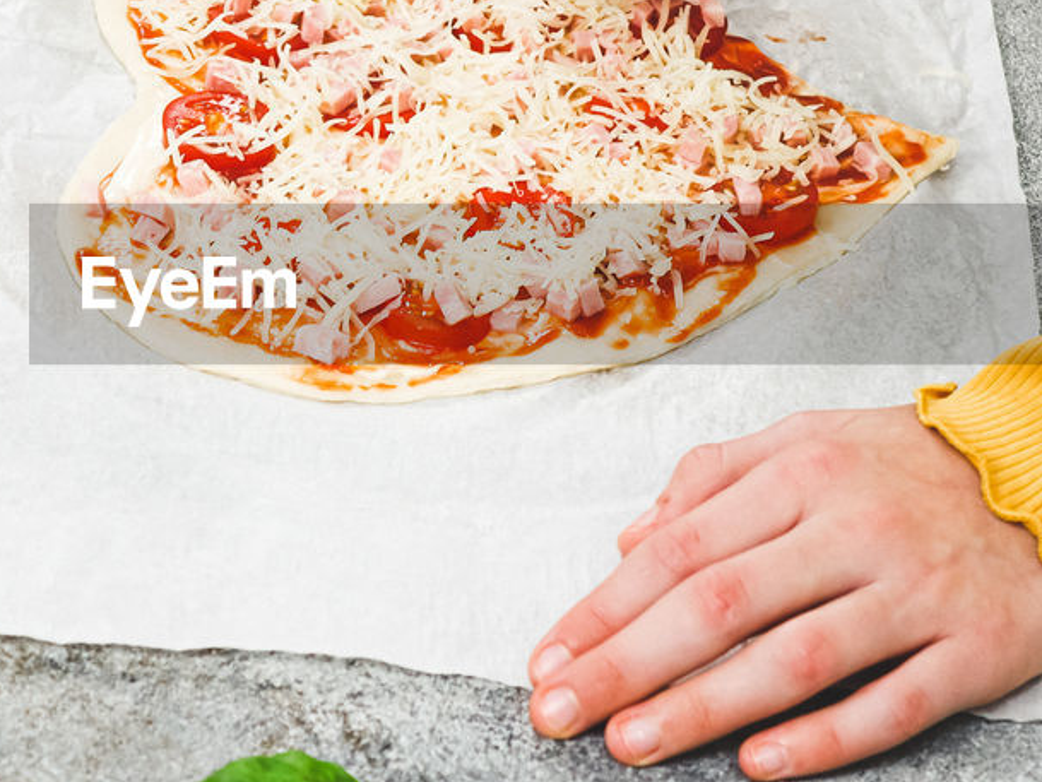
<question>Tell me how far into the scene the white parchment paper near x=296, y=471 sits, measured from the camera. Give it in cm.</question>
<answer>Looking through the camera, the white parchment paper near x=296, y=471 is about 83.5 cm away.</answer>
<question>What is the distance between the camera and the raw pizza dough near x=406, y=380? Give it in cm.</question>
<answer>The raw pizza dough near x=406, y=380 has a depth from the camera of 86.6 cm.</answer>
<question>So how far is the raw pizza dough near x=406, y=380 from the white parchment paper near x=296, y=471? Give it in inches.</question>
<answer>As the crow flies, the raw pizza dough near x=406, y=380 to the white parchment paper near x=296, y=471 is 2.2 in.</answer>
